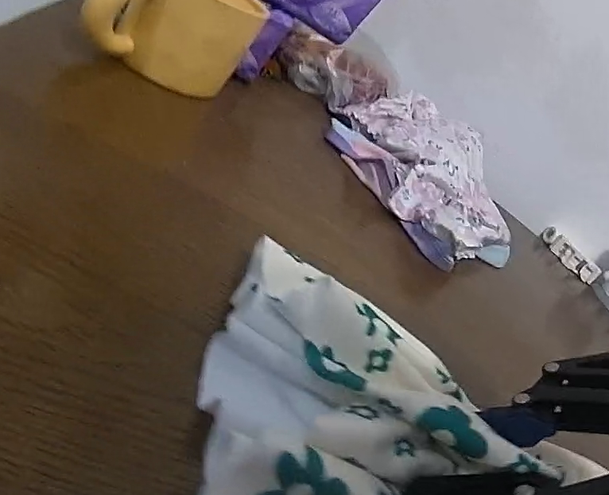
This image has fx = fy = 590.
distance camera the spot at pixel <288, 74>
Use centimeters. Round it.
61 centimeters

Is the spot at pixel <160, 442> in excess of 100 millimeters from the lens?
yes

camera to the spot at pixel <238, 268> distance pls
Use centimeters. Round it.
29 centimeters

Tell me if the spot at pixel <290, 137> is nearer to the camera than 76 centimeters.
yes

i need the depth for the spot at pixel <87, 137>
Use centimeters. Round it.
30 centimeters

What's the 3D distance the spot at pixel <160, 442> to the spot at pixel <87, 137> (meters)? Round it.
0.19 meters

